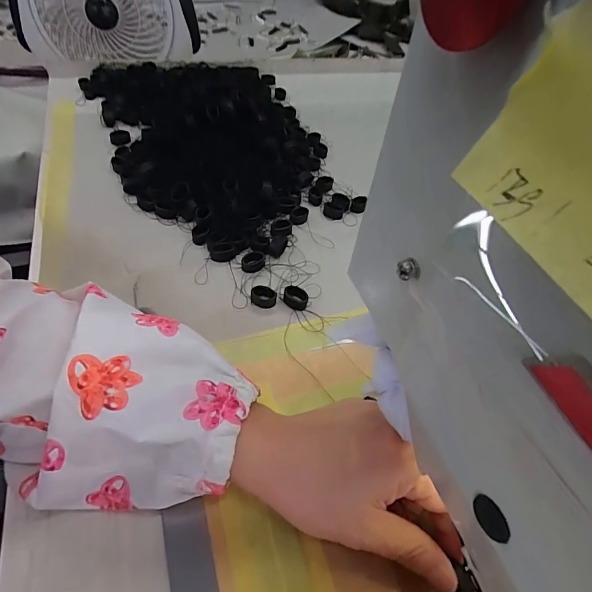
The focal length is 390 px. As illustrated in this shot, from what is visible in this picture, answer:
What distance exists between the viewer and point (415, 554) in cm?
18.5

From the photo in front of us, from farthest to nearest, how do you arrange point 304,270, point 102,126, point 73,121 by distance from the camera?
1. point 73,121
2. point 102,126
3. point 304,270

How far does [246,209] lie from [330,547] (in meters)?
0.27

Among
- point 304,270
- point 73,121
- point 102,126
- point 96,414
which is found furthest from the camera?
point 73,121

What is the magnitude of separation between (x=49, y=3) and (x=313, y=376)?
63.5 centimetres

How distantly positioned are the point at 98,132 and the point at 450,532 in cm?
50.2

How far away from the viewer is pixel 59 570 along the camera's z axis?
0.19 m

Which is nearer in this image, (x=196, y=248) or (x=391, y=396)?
(x=391, y=396)

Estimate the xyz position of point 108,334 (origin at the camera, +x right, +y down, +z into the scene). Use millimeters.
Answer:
(-91, 19, 191)

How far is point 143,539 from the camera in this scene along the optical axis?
205mm

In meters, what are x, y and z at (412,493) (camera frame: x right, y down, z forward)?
(0.054, 0.092, 0.182)

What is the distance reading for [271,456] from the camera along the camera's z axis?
18.6cm

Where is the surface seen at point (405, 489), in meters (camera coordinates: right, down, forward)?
(0.050, 0.089, 0.180)

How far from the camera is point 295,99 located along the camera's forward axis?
1.762ft

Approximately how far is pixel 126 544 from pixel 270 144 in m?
0.39

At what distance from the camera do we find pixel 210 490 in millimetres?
187

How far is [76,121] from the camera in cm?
48.7

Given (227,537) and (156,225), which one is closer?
(227,537)

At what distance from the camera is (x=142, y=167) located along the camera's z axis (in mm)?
392

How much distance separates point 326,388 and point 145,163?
292 mm

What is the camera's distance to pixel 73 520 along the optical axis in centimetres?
20.7

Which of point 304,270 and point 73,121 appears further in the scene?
point 73,121
